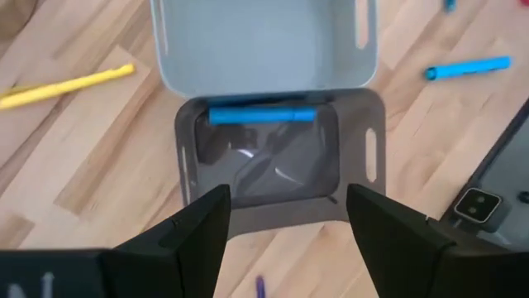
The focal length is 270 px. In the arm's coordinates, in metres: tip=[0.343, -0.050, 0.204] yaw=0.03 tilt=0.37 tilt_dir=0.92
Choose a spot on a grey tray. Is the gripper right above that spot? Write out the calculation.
Grey tray: at (241, 46)
Spot straight below the gripper: (234, 156)
Gap right in the image ≈ 0.010 m
Gap up in the image ≈ 0.124 m
Image right, in the arm's axes = (cos(yaw), sin(yaw)) = (cos(0.03), sin(0.03)) = (1.000, 0.030)
Image up, in the arm's axes = (-sin(yaw), cos(yaw)) = (-0.030, 1.000)
Move = gap right × image right + gap up × image up = 0.010 × (1.000, 0.030) + 0.124 × (-0.030, 1.000) = (0.006, 0.124) m
New position = tip + move = (0.343, -0.050) + (0.006, 0.124) = (0.349, 0.074) m
Length of the move = √(0.006² + 0.124²) = 0.124 m
Lined up (within 0.02 m)? 0.124 ≥ 0.02, so no
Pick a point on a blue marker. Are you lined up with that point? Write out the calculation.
Blue marker: at (480, 66)
Spot straight below the gripper: (234, 156)
Gap right in the image ≈ 0.328 m
Gap up in the image ≈ 0.113 m
Image right, in the arm's axes = (cos(yaw), sin(yaw)) = (cos(0.03), sin(0.03)) = (1.000, 0.030)
Image up, in the arm's axes = (-sin(yaw), cos(yaw)) = (-0.030, 1.000)
Move = gap right × image right + gap up × image up = 0.328 × (1.000, 0.030) + 0.113 × (-0.030, 1.000) = (0.325, 0.123) m
New position = tip + move = (0.343, -0.050) + (0.325, 0.123) = (0.668, 0.073) m
Length of the move = √(0.325² + 0.123²) = 0.347 m
Lined up (within 0.02 m)? 0.347 ≥ 0.02, so no
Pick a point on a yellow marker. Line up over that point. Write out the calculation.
Yellow marker: at (25, 96)
Spot straight below the gripper: (234, 156)
Gap right in the image ≈ -0.205 m
Gap up in the image ≈ 0.065 m
Image right, in the arm's axes = (cos(yaw), sin(yaw)) = (cos(0.03), sin(0.03)) = (1.000, 0.030)
Image up, in the arm's axes = (-sin(yaw), cos(yaw)) = (-0.030, 1.000)
Move = gap right × image right + gap up × image up = -0.205 × (1.000, 0.030) + 0.065 × (-0.030, 1.000) = (-0.207, 0.059) m
New position = tip + move = (0.343, -0.050) + (-0.207, 0.059) = (0.136, 0.009) m
Length of the move = √((-0.207)² + 0.059²) = 0.215 m
Lined up to begin with (within 0.02 m)? 0.215 ≥ 0.02, so no
